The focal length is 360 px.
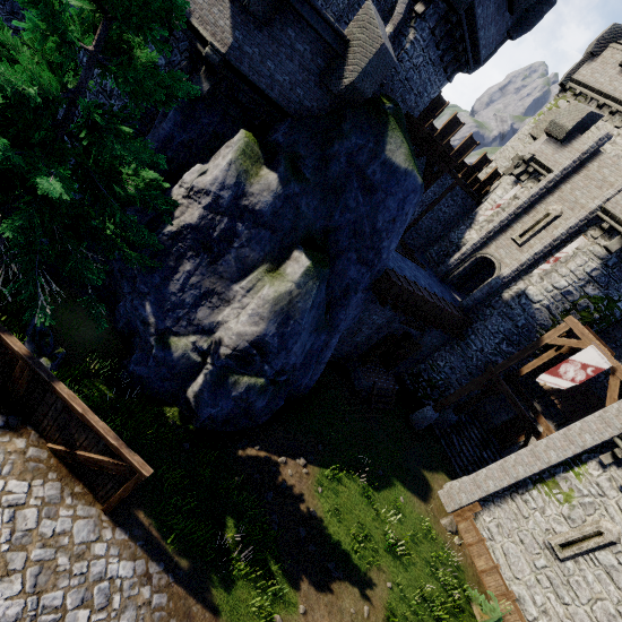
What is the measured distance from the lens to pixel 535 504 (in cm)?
1594

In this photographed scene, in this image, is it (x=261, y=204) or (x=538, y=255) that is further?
(x=538, y=255)

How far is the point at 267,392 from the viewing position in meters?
12.4

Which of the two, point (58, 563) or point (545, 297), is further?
point (545, 297)

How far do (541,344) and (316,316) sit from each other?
1208 centimetres

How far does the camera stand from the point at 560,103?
24933 millimetres

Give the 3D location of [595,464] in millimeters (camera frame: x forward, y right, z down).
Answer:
(14854, 11333, 6076)

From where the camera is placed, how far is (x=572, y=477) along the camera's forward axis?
601 inches

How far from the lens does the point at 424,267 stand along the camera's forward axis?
22.1 m

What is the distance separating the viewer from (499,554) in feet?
54.0

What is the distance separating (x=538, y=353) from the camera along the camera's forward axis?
20.5 metres

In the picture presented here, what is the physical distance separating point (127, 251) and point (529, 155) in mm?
22432

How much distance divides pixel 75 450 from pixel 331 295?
357 inches

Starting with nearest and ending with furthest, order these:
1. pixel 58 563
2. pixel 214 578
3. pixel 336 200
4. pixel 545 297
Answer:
1. pixel 58 563
2. pixel 214 578
3. pixel 336 200
4. pixel 545 297

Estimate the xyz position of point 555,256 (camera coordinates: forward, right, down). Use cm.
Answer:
(1911, 1288, -294)

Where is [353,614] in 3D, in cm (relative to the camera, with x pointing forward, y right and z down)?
(1147, 127, 923)

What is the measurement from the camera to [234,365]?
456 inches

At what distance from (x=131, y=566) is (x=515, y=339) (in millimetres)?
20280

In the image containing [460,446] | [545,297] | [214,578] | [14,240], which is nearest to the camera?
[14,240]

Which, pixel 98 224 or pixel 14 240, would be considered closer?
pixel 14 240

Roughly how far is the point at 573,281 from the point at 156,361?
1998 cm

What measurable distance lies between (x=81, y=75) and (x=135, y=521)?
9198 millimetres

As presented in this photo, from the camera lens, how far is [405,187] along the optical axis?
1324 cm
